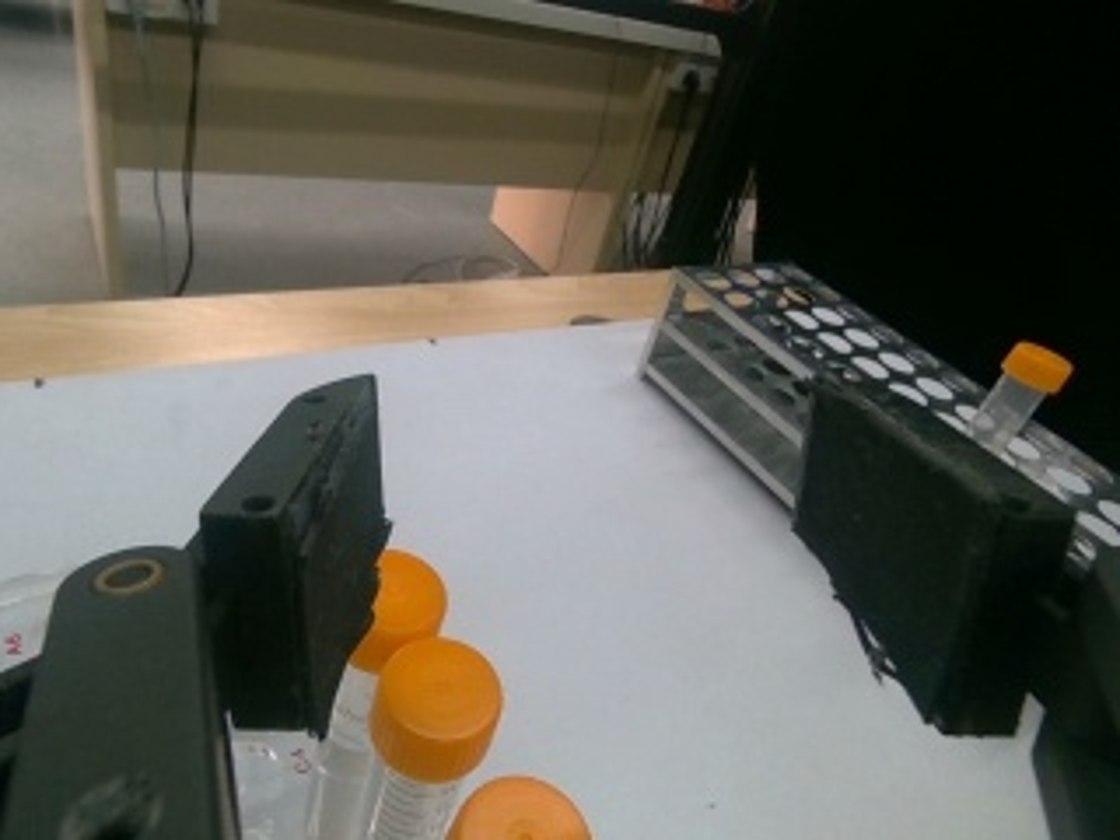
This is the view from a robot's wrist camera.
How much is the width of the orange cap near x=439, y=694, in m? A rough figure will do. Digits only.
0.02

